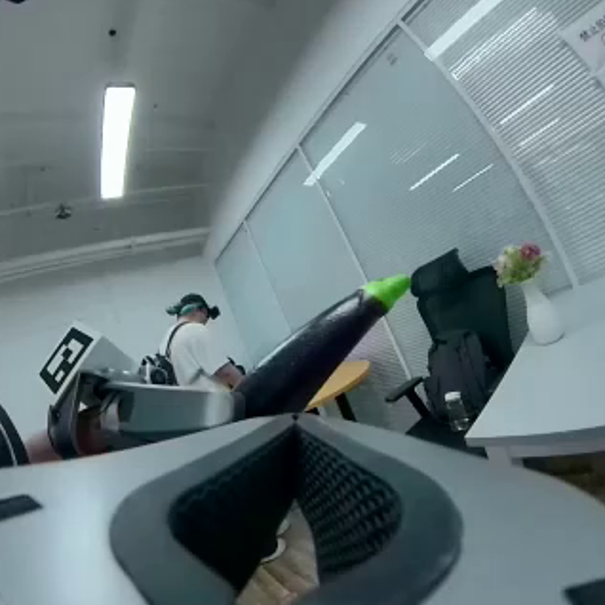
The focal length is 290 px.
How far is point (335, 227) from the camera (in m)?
2.071
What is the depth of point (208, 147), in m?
3.349
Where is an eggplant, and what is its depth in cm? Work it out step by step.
Location: (318, 337)
Edges: (305, 326), (340, 364)
Apparent size = sqrt((340 - 305)^2 + (364 - 326)^2) = 52 px
Real size: about 3.1 cm
Distance from the camera = focal length * real size / apparent size = 290 * 3.1 / 52 = 17.3 cm
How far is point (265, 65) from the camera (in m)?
2.237
